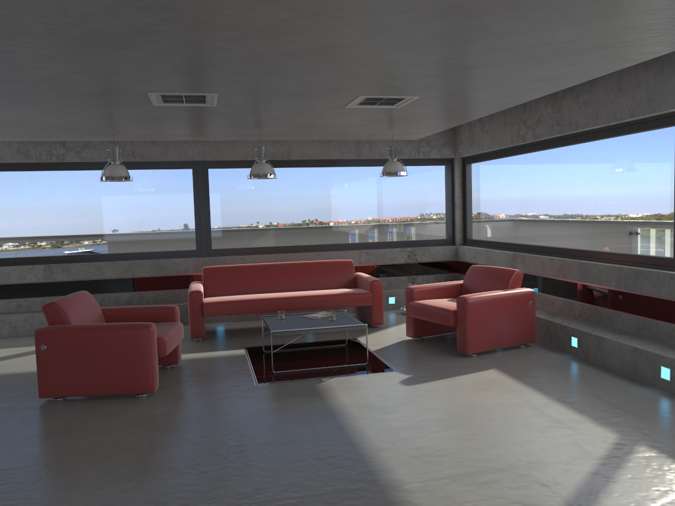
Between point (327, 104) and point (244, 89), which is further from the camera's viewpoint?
point (327, 104)

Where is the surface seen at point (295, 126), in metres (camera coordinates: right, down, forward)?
(-0.49, -1.50, 6.89)

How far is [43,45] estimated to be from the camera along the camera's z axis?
3.38 meters

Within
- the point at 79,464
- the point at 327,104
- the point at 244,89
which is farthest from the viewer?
the point at 327,104

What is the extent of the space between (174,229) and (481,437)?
20.7 feet

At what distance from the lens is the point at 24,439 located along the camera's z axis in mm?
4364

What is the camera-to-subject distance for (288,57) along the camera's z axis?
12.5 ft

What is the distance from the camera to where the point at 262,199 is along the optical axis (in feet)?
30.7

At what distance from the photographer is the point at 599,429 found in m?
4.23

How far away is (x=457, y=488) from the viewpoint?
134 inches

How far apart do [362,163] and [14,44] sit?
6.69 meters

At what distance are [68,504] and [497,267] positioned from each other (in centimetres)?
525

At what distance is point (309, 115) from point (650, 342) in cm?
403

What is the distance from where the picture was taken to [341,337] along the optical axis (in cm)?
752

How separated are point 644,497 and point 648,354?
2.30 m

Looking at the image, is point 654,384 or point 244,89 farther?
point 654,384

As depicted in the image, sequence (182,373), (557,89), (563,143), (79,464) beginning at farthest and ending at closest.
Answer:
(563,143) > (182,373) > (557,89) > (79,464)

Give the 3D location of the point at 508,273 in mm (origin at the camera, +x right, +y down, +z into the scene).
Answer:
(2009, 236, 6864)

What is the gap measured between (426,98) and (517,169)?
3.44m

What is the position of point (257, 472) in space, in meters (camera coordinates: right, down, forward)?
(-0.51, 1.39, 3.70)

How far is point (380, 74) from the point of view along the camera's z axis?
4.35 metres

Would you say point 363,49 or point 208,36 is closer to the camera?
point 208,36

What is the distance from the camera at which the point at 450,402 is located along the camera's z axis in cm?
492
